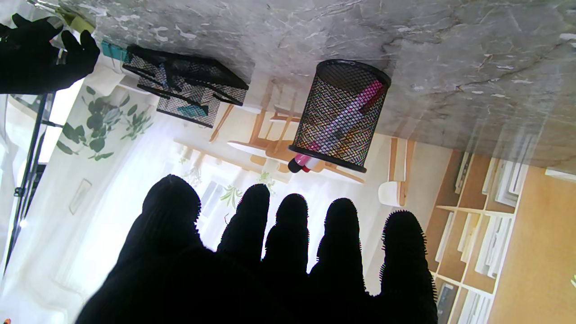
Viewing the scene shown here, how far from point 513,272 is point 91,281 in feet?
3.577

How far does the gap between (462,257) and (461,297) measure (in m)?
0.062

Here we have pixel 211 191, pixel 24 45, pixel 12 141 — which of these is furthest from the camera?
pixel 12 141

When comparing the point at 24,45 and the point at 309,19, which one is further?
the point at 24,45

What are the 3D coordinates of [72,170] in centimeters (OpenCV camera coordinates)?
(-86.0, 2.0, 100.3)

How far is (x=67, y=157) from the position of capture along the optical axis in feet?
3.311

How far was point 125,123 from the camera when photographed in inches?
38.81

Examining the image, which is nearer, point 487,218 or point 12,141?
point 487,218

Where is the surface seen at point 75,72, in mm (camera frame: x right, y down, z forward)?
(-300, -136, 354)

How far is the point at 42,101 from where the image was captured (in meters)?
0.958

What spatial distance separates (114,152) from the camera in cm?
96.3

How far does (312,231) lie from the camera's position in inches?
20.34

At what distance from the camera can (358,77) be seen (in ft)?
0.788

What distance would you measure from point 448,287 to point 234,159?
55.7 cm

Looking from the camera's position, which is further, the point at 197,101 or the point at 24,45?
the point at 197,101

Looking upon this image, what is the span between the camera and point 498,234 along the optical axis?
389 mm

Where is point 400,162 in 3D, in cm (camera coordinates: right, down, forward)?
(23.8, -0.6, 49.1)

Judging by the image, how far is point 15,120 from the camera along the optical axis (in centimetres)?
111.3

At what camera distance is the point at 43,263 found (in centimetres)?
91.8

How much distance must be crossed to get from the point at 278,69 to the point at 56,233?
113.9cm

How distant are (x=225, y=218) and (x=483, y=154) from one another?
1.842ft

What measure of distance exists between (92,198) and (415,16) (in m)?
1.137

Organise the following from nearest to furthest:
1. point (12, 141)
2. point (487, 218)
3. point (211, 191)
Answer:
point (487, 218) → point (211, 191) → point (12, 141)
